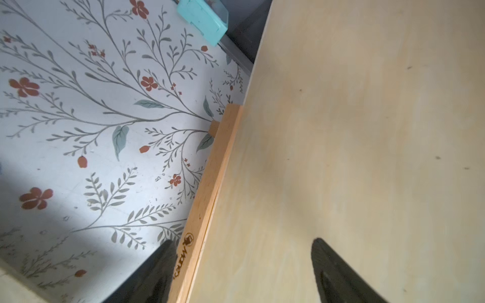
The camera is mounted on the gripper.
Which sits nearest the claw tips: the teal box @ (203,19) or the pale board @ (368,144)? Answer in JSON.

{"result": "pale board"}

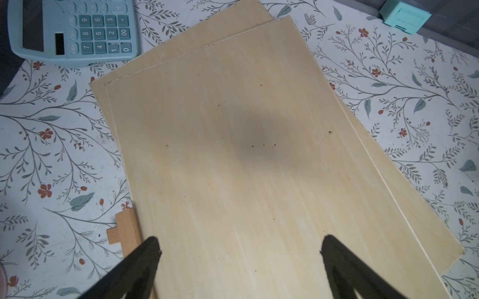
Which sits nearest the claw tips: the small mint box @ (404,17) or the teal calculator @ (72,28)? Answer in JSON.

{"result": "teal calculator"}

